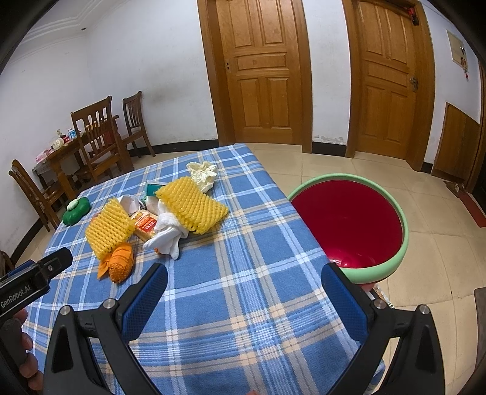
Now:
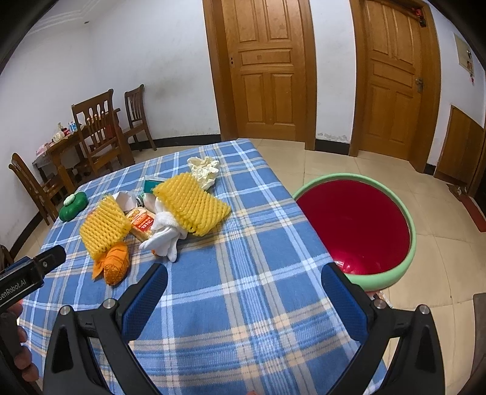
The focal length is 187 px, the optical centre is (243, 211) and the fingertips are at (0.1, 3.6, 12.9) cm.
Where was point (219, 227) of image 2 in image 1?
[217, 226]
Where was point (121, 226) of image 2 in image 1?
[125, 227]
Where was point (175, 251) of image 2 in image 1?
[177, 249]
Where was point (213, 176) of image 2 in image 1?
[211, 180]
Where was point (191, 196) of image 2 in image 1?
[191, 198]
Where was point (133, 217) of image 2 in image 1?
[136, 219]
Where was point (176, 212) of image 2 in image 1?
[178, 212]
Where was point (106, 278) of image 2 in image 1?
[111, 276]
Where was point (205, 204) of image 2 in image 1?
[204, 206]
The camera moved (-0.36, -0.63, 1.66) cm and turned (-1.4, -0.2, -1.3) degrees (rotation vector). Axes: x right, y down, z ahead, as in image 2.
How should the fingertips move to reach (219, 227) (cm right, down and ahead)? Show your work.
In image 1: (217, 226)
Lens distortion: small
With the camera's turn undone = (217, 226) rotated by (1.4, 0.2, 1.3) degrees = (217, 221)
Disparity in y = 221 − 227 = -6 px, too small to triangulate
Depth ≈ 23.9 cm
Right of the camera = (x − centre x) × depth ÷ focal length = (219 − 243) × 23.9 ÷ 187 = -3.1 cm
Down from the camera = (y − centre y) × depth ÷ focal length = (227 − 211) × 23.9 ÷ 187 = 2.0 cm
Offset = (right, down, depth) − fingertips = (-3.1, 2.0, 23.9) − (0.1, 3.6, 12.9) = (-3.2, -1.6, 11.0) cm
Is that point where the fingertips would close? no
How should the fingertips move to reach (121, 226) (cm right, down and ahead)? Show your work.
In image 1: (125, 227)
Lens distortion: too large to triangulate
Depth ≈ 19.3 cm
Right of the camera ≈ -15.0 cm
Down from the camera ≈ 1.8 cm
Offset = (right, down, depth) − fingertips = (-15.0, 1.8, 19.3) − (0.1, 3.6, 12.9) = (-15.1, -1.8, 6.4) cm
Is that point where the fingertips would close? no
